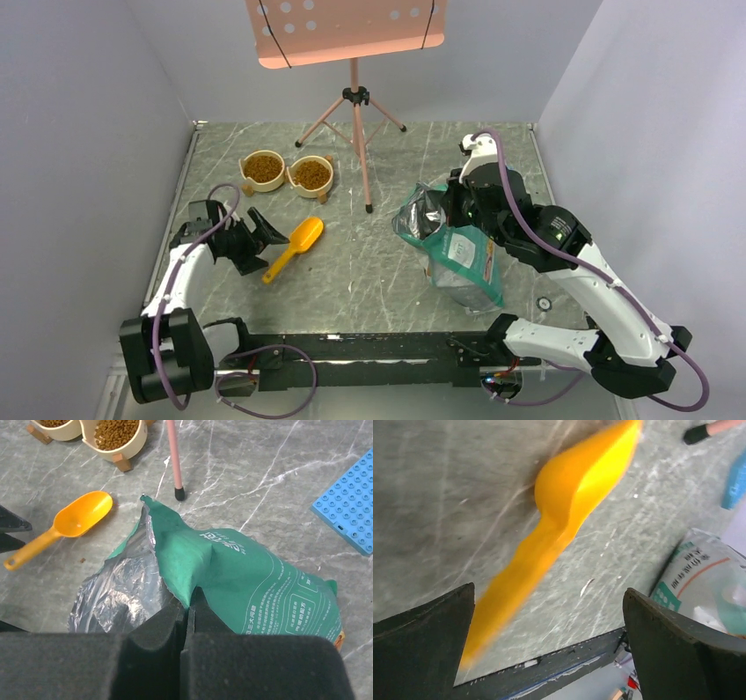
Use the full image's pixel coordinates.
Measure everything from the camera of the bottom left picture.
**Given point 327,562 and point 129,464, return the one farther from the camera.
1. point 129,464
2. point 327,562**
1. point 129,464

**Measure how far point 4,440 and point 132,584 are from each other.
1. 373 mm
2. 1318 mm
3. 701 mm
4. 198 mm**
3. 701 mm

**What's nearer the camera in this picture, point 132,584 or point 51,587?
1. point 132,584
2. point 51,587**
1. point 132,584

**Which of point 75,637 and point 4,440 is at the greater distance from the camera?
1. point 75,637
2. point 4,440**
2. point 4,440

